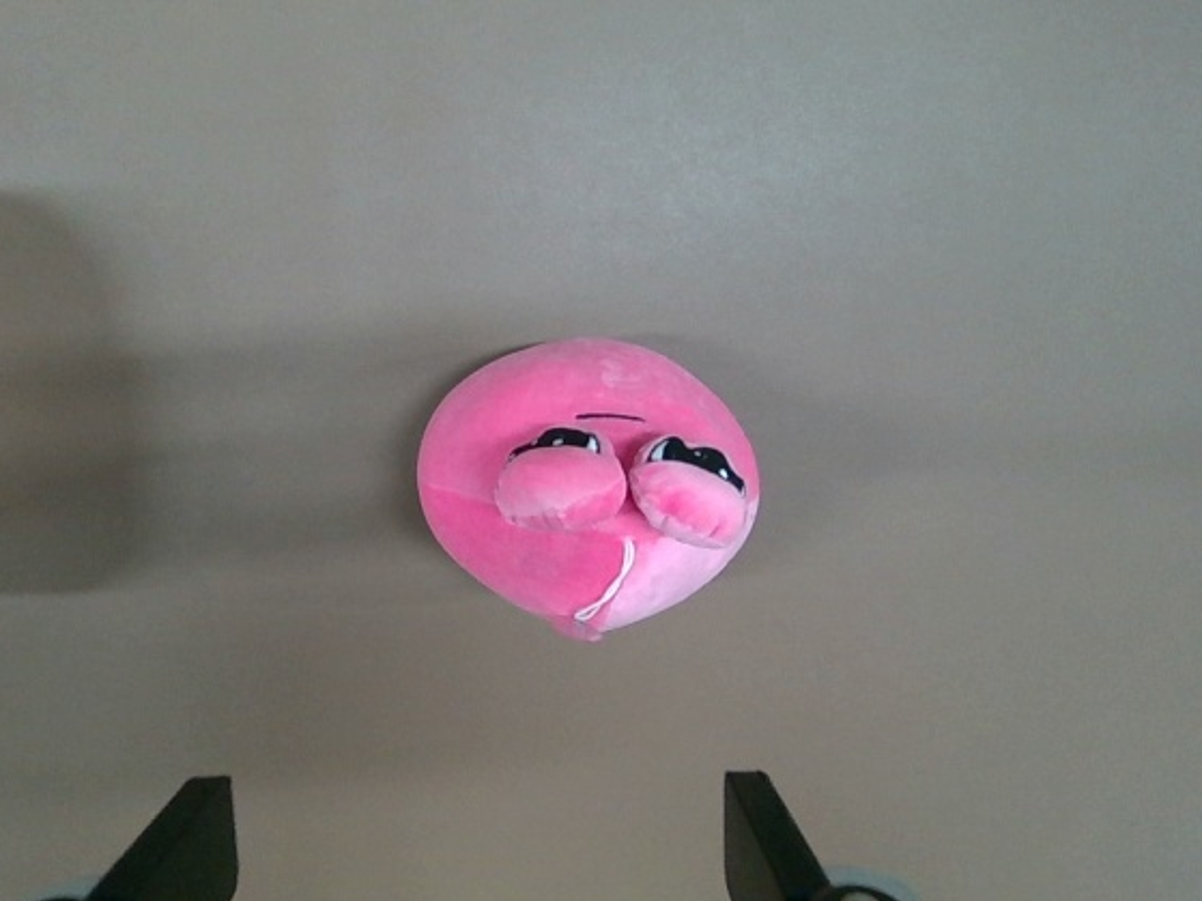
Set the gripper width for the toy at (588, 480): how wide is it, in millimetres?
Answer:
Something like 166 mm.
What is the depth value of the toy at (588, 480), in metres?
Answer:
Around 0.338 m.
